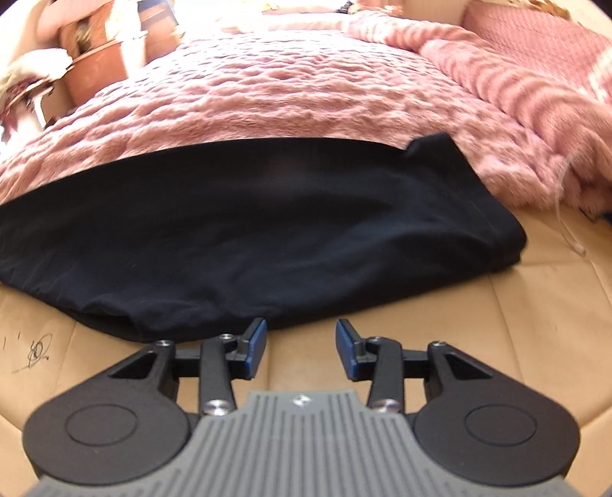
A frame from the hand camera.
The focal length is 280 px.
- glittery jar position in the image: no glittery jar visible
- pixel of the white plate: not in view
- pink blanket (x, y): (306,96)
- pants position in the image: (249,237)
